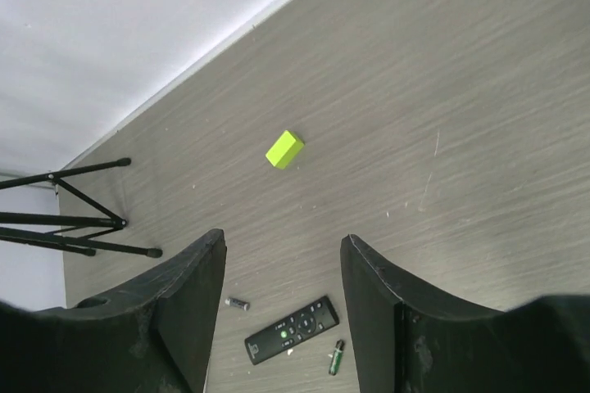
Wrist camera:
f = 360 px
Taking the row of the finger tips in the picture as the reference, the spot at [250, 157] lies above it.
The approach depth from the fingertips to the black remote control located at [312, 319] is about 3.6 inches.
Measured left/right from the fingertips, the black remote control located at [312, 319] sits 1.3 inches to the right.
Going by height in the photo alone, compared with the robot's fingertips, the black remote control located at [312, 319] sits lower.
